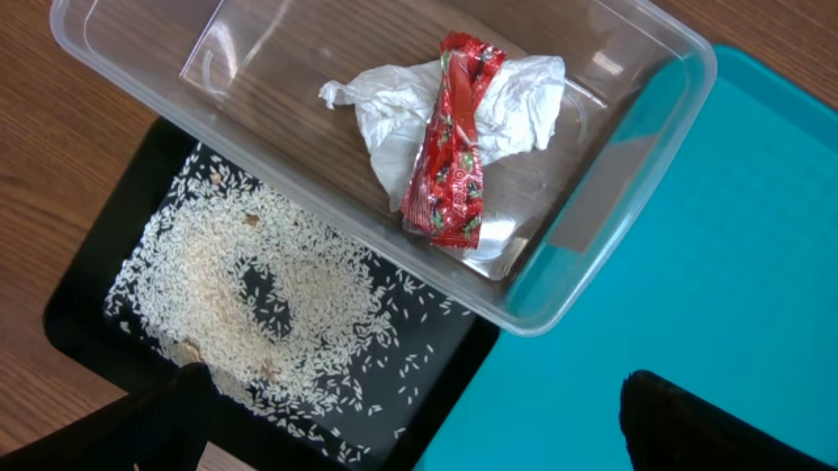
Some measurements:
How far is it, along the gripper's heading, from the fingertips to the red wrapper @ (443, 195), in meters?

0.181

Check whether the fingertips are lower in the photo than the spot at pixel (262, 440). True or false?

False.

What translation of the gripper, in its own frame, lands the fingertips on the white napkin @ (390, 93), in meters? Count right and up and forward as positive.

(-0.018, 0.037, 0.201)

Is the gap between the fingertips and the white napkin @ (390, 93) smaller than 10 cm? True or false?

False.

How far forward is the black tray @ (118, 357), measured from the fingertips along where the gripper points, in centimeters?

16.9

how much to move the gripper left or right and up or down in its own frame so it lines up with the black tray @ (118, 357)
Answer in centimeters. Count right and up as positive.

(-22.3, -14.5)

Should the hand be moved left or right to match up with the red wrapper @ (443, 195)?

right

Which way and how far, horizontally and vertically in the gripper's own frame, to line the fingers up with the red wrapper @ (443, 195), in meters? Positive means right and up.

(0.014, -0.022)

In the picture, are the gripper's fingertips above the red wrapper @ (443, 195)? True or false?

False.

